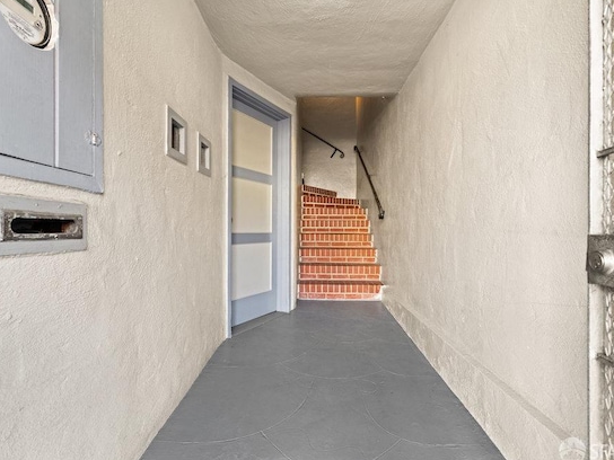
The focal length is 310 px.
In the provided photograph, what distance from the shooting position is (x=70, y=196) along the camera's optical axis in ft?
2.85

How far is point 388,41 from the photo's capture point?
2047 mm

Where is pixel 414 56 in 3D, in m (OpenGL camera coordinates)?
(0.79, 1.27, -2.25)

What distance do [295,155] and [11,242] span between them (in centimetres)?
286

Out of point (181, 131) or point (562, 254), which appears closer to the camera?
point (562, 254)

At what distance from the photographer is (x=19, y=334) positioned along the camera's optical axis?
0.72 meters

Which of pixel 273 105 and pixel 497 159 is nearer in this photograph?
pixel 497 159

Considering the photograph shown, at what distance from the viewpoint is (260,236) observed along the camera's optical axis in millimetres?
3079

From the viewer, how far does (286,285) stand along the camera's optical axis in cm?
327

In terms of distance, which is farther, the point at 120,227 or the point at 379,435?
the point at 379,435

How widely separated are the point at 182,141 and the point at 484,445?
199 cm

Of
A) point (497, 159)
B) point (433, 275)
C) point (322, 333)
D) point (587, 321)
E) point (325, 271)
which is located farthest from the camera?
point (325, 271)

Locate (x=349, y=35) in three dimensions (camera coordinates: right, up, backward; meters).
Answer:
(0.27, 1.26, -1.98)

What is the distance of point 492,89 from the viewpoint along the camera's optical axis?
1335mm

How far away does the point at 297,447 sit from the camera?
4.24 feet

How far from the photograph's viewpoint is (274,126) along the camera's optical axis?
3.24 m

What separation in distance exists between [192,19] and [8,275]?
1.67 m

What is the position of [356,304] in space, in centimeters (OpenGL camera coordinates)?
(56, -85, -355)

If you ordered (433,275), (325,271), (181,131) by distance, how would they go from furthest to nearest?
1. (325,271)
2. (433,275)
3. (181,131)

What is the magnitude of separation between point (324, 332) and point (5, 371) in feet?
7.19

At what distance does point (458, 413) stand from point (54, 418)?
63.3 inches

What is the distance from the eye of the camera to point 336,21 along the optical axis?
185 cm

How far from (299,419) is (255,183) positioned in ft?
6.89
